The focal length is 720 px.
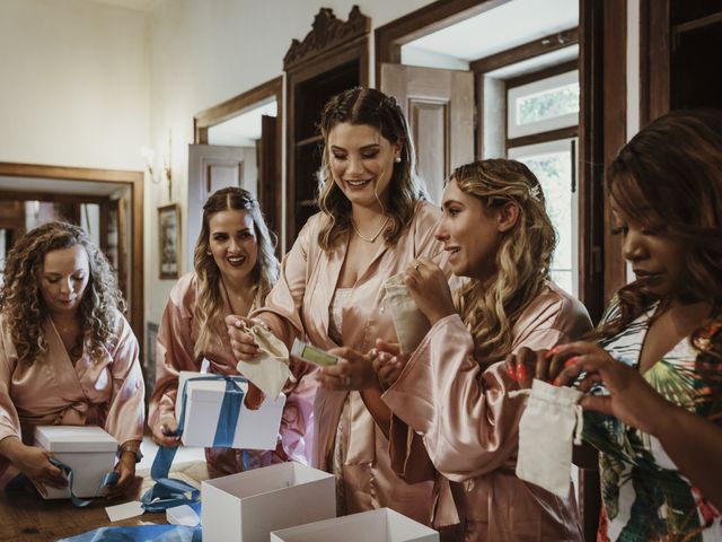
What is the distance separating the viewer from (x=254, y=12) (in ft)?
16.7

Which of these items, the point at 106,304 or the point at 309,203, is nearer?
the point at 106,304

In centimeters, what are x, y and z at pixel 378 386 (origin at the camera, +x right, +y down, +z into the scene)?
(4, 23, 145)

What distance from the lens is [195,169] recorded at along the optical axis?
573cm

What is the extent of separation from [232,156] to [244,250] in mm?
3540

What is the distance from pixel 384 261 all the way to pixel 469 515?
27.2 inches

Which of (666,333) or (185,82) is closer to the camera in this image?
(666,333)

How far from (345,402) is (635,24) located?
1.69 meters

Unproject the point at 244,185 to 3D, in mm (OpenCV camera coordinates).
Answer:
(-982, -716, 6047)

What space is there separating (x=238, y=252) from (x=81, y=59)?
4.83m

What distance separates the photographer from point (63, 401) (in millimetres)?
2064

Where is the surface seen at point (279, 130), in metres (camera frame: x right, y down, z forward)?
(-0.55, -0.94, 4.80)

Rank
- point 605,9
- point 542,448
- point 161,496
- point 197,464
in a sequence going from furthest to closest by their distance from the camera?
point 605,9
point 197,464
point 161,496
point 542,448

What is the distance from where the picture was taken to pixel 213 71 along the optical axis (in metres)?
5.75

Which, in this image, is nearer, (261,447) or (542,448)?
(542,448)

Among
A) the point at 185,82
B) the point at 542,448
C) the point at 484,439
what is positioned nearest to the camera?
the point at 542,448

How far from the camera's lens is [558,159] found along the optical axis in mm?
4414

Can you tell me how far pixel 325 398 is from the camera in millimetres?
1877

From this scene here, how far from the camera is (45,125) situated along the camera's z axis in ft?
20.7

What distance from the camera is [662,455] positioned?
99 centimetres

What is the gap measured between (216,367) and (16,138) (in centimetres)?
479

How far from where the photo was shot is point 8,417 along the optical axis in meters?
1.97

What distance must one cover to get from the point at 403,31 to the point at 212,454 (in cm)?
233
